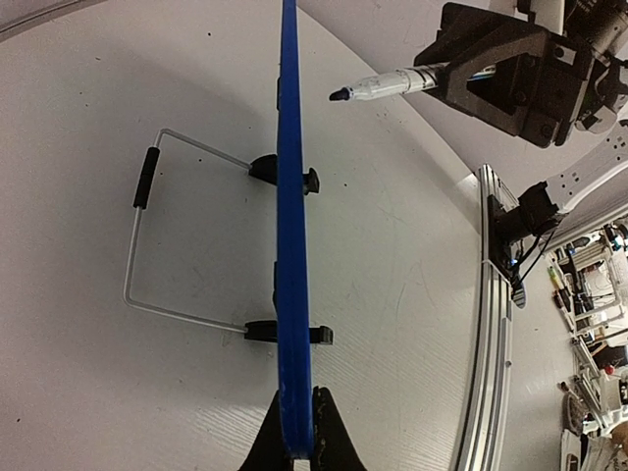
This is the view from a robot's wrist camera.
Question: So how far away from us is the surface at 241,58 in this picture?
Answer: 40 centimetres

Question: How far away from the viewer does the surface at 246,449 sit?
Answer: 21 centimetres

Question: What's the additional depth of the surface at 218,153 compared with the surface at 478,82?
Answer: 15 centimetres

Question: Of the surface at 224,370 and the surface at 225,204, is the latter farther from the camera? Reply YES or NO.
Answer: YES

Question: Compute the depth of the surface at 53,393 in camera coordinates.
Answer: 16 centimetres

